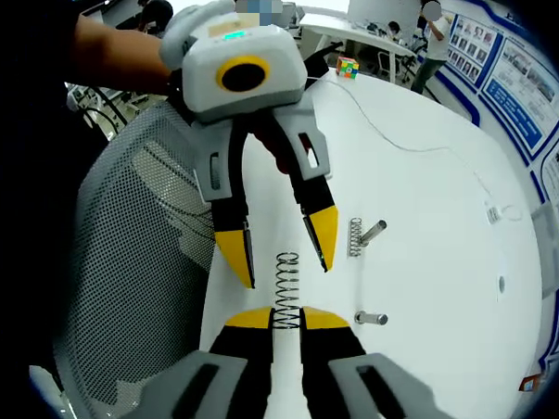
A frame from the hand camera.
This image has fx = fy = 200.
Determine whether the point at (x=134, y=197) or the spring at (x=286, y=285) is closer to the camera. The point at (x=134, y=197).
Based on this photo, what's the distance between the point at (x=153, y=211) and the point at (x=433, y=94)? 381.8 centimeters.
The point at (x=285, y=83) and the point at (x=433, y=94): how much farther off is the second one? 196.8 centimeters.
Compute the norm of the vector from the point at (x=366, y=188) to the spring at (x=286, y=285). 19.1 centimeters.
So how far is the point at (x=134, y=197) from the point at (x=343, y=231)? 26.0 centimeters.
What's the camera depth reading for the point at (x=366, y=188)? 28.6 centimeters.
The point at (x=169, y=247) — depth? 21.1 centimeters.
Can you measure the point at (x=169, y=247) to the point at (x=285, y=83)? 21.5 centimeters.
